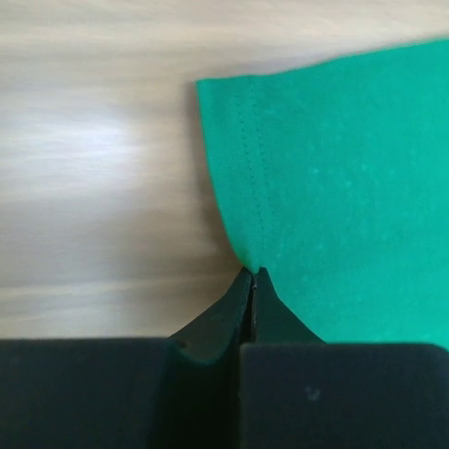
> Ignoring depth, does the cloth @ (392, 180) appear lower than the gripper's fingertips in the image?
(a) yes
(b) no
b
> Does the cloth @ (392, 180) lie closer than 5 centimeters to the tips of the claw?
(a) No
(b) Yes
a
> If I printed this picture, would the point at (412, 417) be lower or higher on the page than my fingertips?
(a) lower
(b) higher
a
